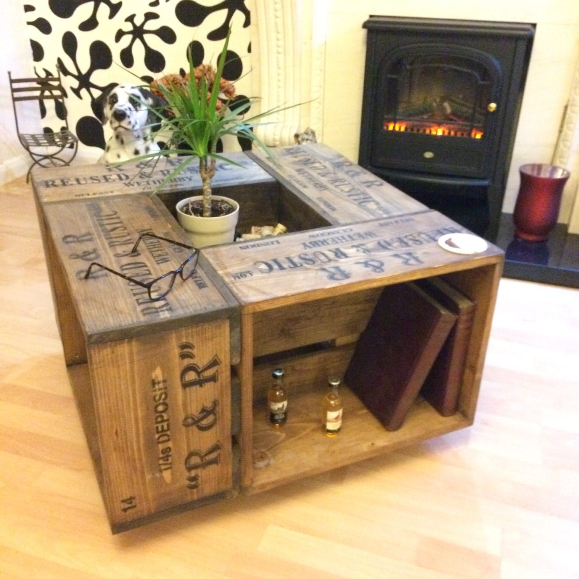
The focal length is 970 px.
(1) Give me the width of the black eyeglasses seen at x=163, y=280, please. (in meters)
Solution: Approximately 0.113 meters
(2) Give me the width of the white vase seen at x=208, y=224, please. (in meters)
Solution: Approximately 0.114 meters
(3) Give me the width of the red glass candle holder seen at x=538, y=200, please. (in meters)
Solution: Approximately 0.122 meters
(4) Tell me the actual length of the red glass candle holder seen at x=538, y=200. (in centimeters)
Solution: Approximately 22.4 centimeters
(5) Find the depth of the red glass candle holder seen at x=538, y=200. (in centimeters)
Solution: Approximately 272.6 centimeters
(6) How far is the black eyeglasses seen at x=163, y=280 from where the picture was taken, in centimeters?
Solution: Approximately 167.5 centimeters
